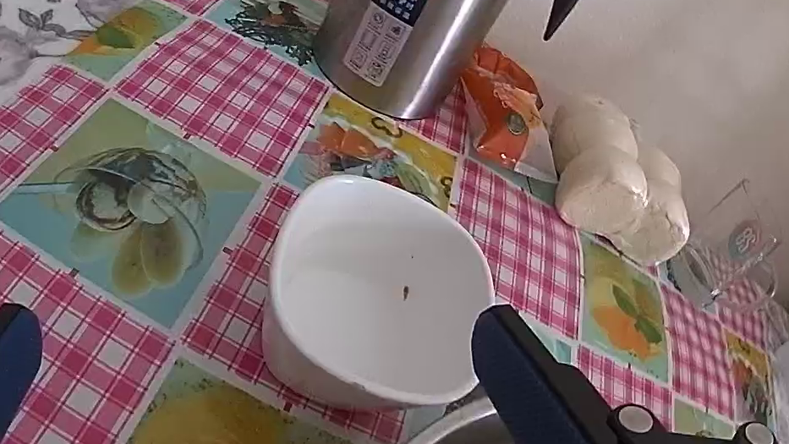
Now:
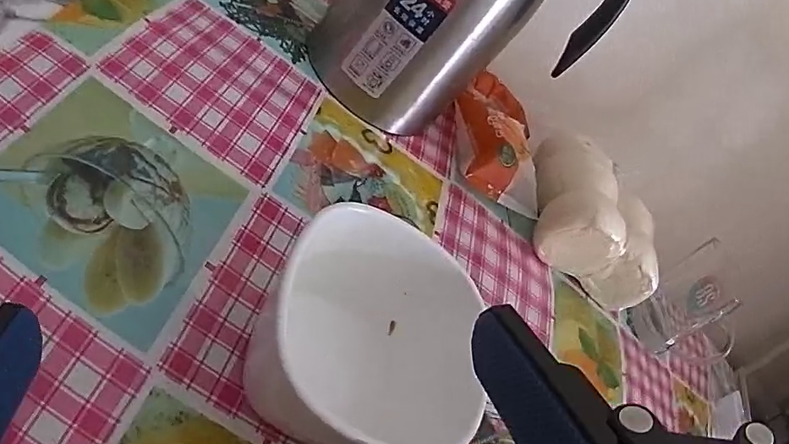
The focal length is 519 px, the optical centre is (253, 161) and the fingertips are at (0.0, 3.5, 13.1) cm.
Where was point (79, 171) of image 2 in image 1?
[104, 179]
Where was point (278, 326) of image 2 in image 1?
[275, 297]
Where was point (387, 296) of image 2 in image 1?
[394, 262]
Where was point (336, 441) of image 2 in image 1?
[355, 399]
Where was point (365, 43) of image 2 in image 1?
[361, 36]
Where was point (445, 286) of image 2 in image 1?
[449, 247]
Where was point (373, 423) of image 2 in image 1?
[390, 376]
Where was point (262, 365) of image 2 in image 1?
[270, 334]
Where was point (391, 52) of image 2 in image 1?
[385, 40]
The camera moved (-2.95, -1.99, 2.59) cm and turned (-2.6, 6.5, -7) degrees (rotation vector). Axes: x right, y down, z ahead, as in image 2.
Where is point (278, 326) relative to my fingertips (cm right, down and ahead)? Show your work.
Same point in image 1: (275, 297)
Lens distortion: small
Without the rotation = (275, 297) rotated by (2.6, -6.5, 7) degrees = (201, 271)
Disparity in x = 201 - 278 = -77 px
Pixels from centre = 201 - 253 = -52 px
Depth = (focal length × move right - pixels from centre × move ahead) / disparity = (519 × (-2.95) - (-52) × 2.59) / (-77) = (-1531.05 - (-134.68)) / (-77) = -1396.37 / (-77) = 18.1 cm
Right of the camera ≈ 0.9 cm
Down from the camera ≈ 6.0 cm
From the fingertips = (right, down, depth) - fingertips = (0.9, 6.0, 18.1) - (0.0, 3.5, 13.1) = (0.9, 2.5, 5.0) cm
Between the fingers? no
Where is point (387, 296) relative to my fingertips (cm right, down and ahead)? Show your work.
Same point in image 1: (394, 262)
Lens distortion: small
Without the rotation = (394, 262) rotated by (2.6, -6.5, 7) degrees = (320, 248)
Disparity in x = 320 - 387 = -67 px
Pixels from centre = 320 - 253 = 67 px
Depth = (focal length × move right - pixels from centre × move ahead) / disparity = (519 × (-2.95) - 67 × 2.59) / (-67) = (-1531.05 - 173.53) / (-67) = -1704.58 / (-67) = 25.4 cm
Right of the camera ≈ 6.9 cm
Down from the camera ≈ 6.9 cm
From the fingertips = (right, down, depth) - fingertips = (6.9, 6.9, 25.4) - (0.0, 3.5, 13.1) = (6.9, 3.4, 12.3) cm
Between the fingers? no
